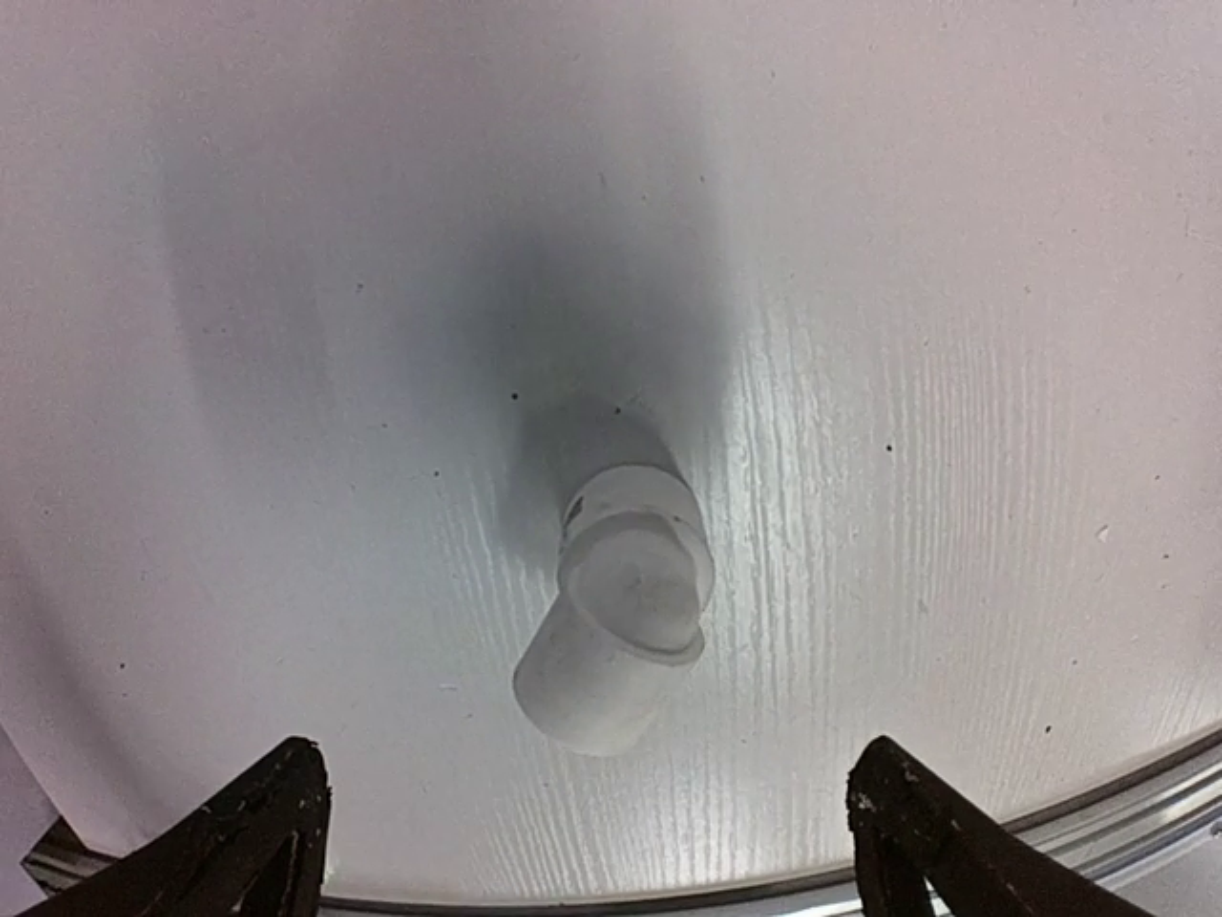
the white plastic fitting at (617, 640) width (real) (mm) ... 32
